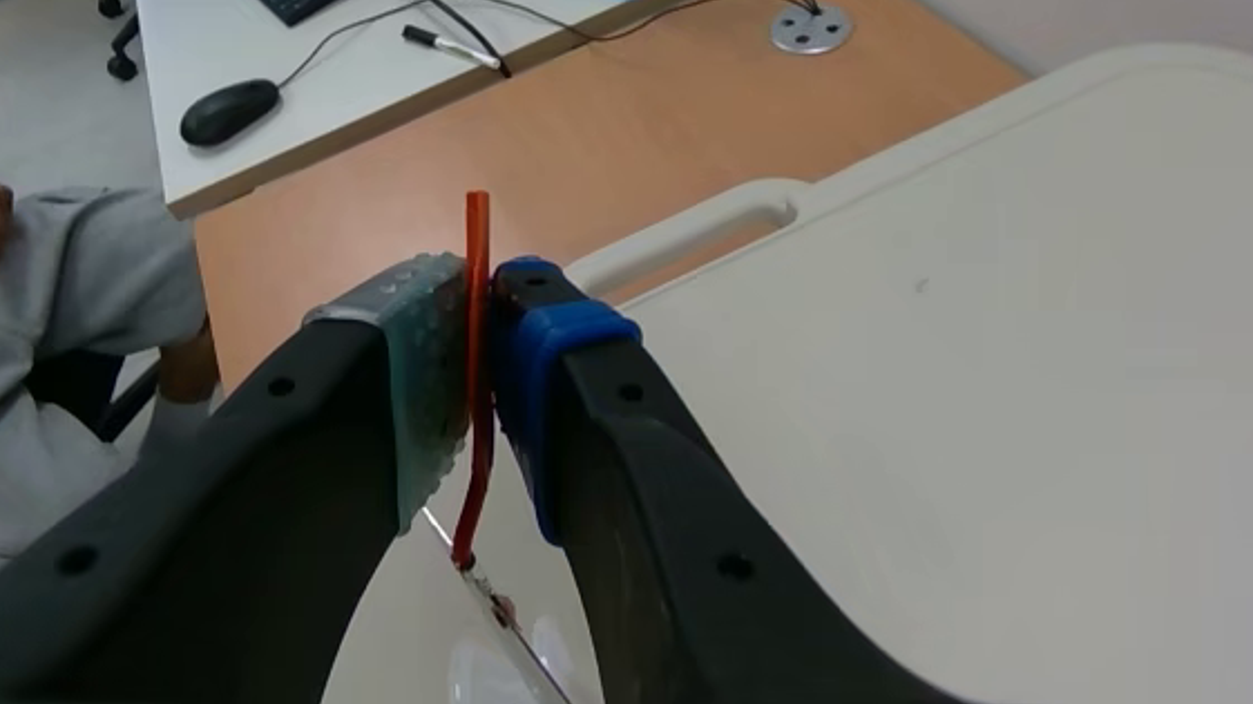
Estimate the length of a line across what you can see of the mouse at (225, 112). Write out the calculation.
Actual size ~ 10.4 cm
Opposite edges: (184, 140), (270, 83)
Size in the image = sqrt((270 - 184)**2 + (140 - 83)**2) = 103 px
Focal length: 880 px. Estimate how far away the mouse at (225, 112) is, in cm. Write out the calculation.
Distance from the camera = focal length * actual size / size in the image = 880 * 10.4 / 103 = 88.9 cm
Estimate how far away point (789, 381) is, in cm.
33.6
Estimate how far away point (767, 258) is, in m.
0.374
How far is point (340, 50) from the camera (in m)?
0.947
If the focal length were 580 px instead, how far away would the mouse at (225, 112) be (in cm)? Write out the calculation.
Distance from the camera = focal length * actual size / size in the image = 580 * 10.4 / 103 = 58.6 cm
